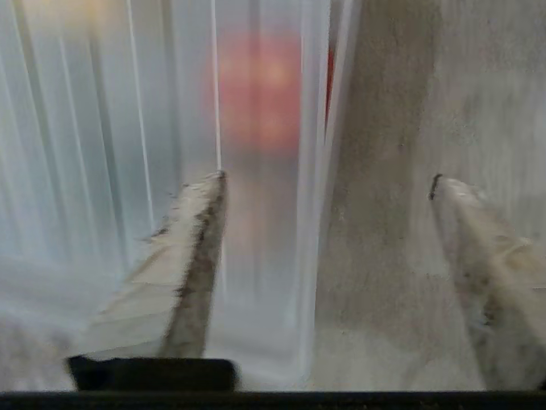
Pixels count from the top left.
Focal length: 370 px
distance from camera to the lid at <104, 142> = 0.262 m
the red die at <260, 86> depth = 0.211 m
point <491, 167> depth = 0.177 m
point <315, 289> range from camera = 0.239 m
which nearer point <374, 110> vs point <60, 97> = point <374, 110>
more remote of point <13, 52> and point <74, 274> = point <74, 274>
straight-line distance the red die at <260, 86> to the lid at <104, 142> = 0.123 m
